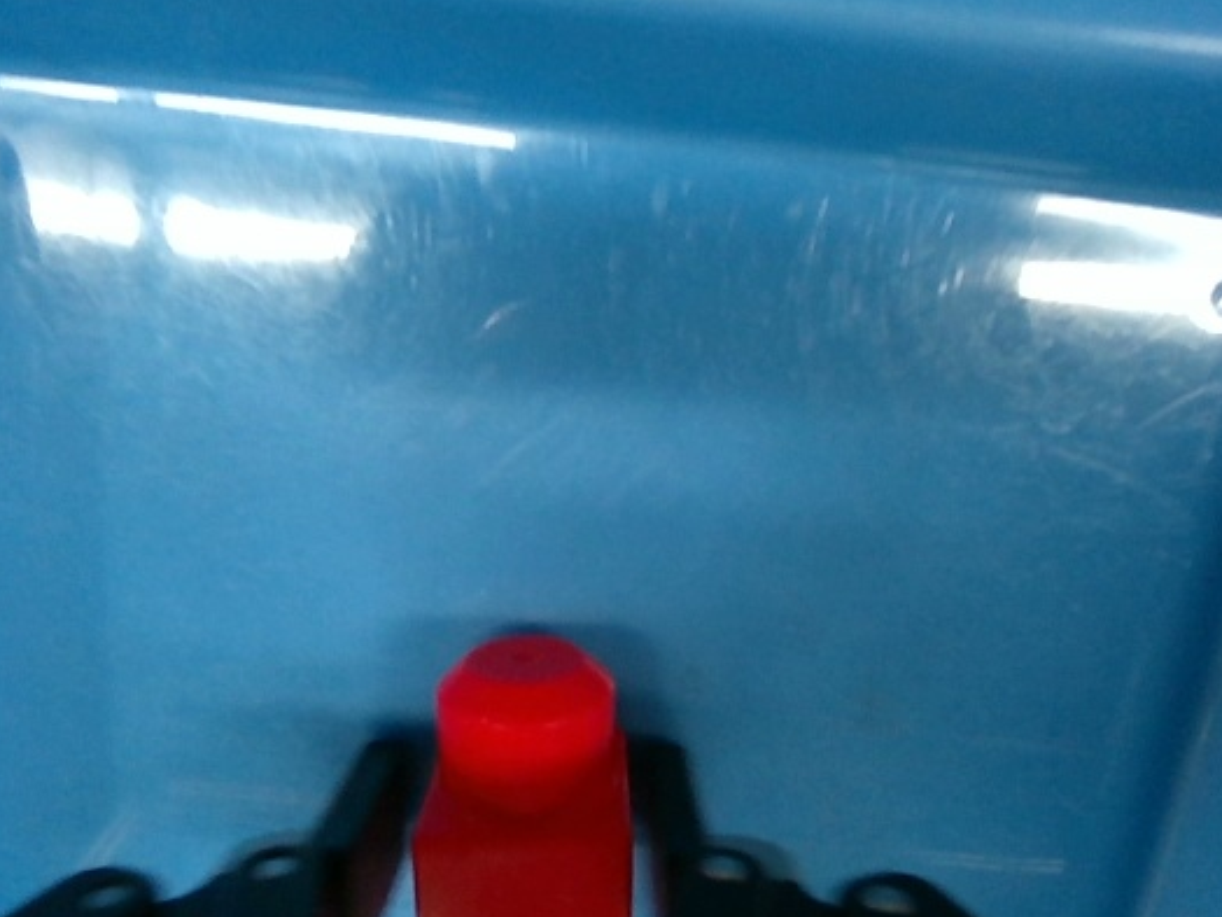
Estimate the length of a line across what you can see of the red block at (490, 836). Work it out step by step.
Actual span ≈ 3.1 cm
Edges: (413, 836), (633, 836)
Span in pixels = 633 − 413 = 220 px
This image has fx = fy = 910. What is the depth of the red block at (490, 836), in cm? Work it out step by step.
Distance from the camera = focal length × actual span ÷ span in pixels = 910 × 3.1 ÷ 220 = 12.8 cm
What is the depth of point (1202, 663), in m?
0.151
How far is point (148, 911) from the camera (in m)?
0.110
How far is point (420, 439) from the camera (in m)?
0.143
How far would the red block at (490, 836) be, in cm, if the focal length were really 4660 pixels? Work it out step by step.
Distance from the camera = focal length × actual span ÷ span in pixels = 4660 × 3.1 ÷ 220 = 65.7 cm
